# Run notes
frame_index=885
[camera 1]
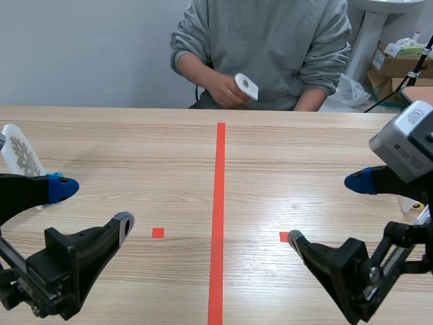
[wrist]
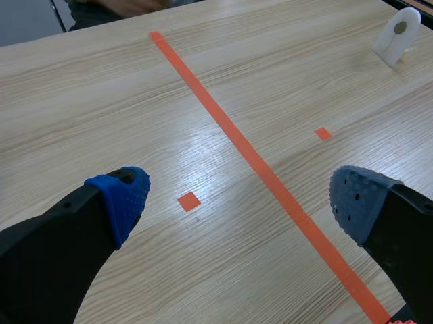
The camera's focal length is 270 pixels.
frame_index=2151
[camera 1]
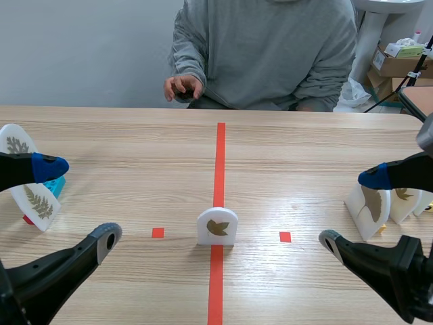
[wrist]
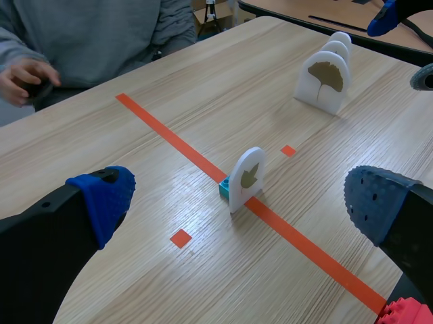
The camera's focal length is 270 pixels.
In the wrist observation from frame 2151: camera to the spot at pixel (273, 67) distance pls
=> The camera is 594 mm from the spot at pixel (273, 67).
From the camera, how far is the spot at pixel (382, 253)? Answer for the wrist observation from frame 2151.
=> 310 mm from the camera.
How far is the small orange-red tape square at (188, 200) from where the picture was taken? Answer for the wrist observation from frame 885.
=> 308 mm.
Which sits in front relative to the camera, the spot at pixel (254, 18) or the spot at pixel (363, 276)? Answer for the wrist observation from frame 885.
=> The spot at pixel (363, 276) is nearer the lens.
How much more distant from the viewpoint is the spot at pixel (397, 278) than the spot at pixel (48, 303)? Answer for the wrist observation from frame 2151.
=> It's 220 mm farther away.
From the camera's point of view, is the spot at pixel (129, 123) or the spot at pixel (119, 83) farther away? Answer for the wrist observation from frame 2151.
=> The spot at pixel (119, 83), it's more distant.
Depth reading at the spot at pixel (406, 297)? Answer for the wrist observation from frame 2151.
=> About 278 mm from the camera.
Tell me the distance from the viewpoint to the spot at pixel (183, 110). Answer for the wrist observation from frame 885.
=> About 382 mm from the camera.
